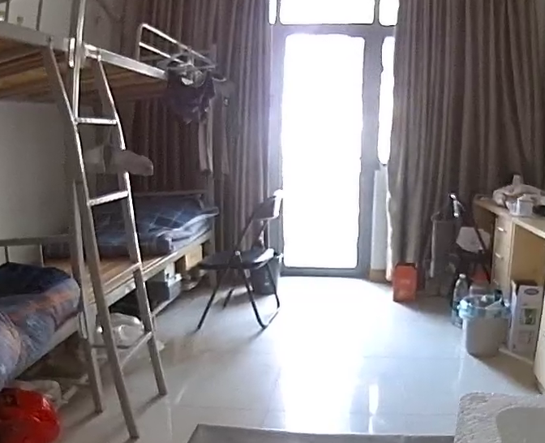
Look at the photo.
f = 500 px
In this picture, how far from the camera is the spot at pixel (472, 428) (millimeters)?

The camera is 221 mm from the spot at pixel (472, 428).

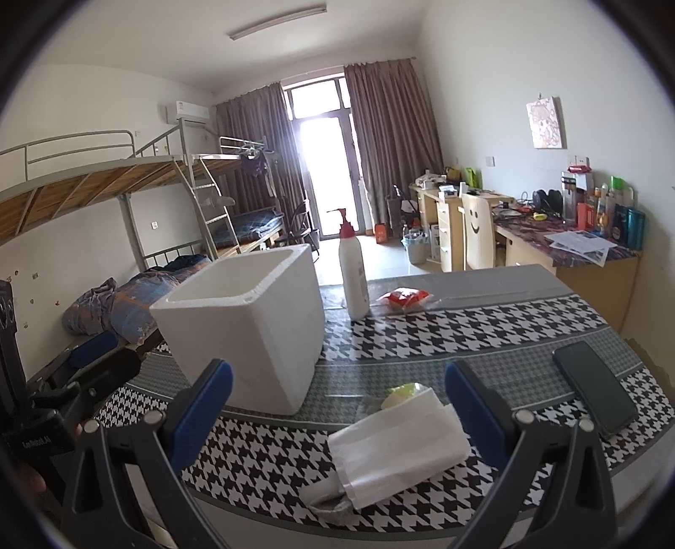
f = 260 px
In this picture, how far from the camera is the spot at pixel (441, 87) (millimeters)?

The camera is 2296 mm from the spot at pixel (441, 87).

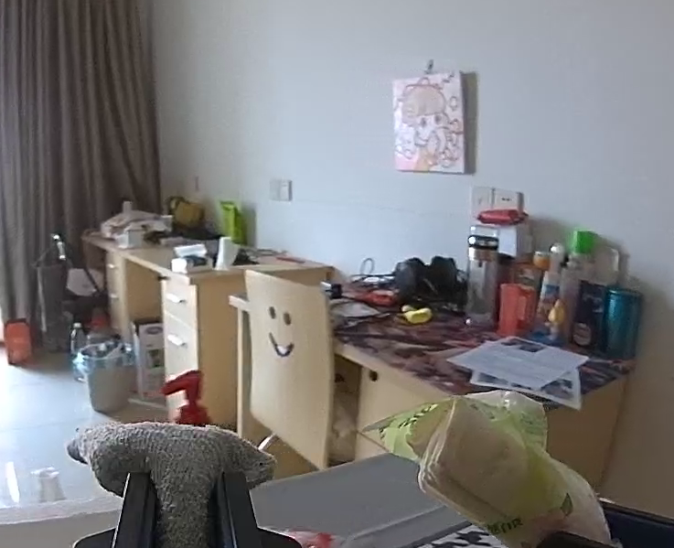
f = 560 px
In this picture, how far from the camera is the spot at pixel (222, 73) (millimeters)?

The camera is 2800 mm from the spot at pixel (222, 73).

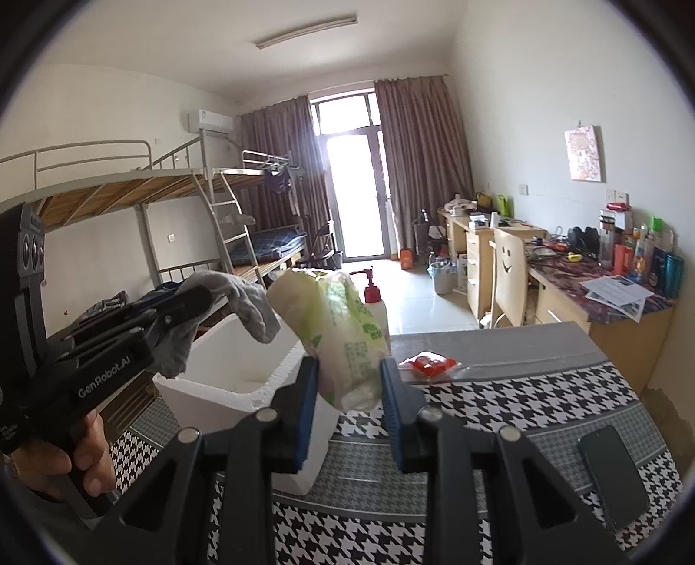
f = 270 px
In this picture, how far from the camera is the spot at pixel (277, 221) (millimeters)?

The camera is 3934 mm from the spot at pixel (277, 221).

